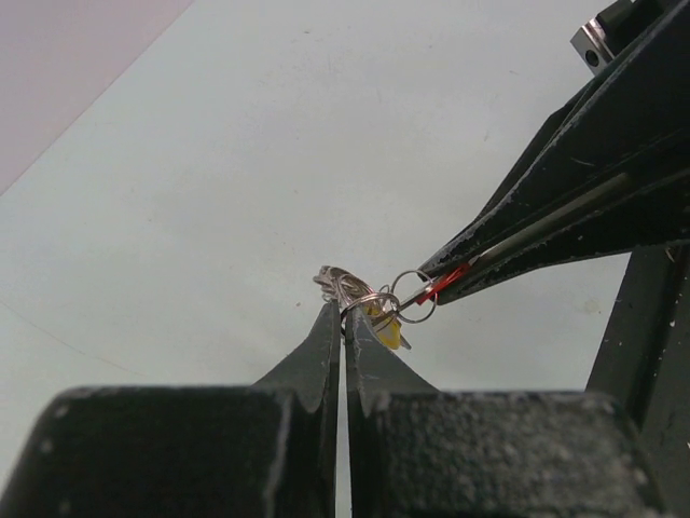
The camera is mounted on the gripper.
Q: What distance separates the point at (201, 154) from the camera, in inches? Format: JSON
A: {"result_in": 20.4}
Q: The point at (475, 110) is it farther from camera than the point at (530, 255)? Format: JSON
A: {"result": true}
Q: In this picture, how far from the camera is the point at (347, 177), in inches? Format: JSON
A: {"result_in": 18.1}
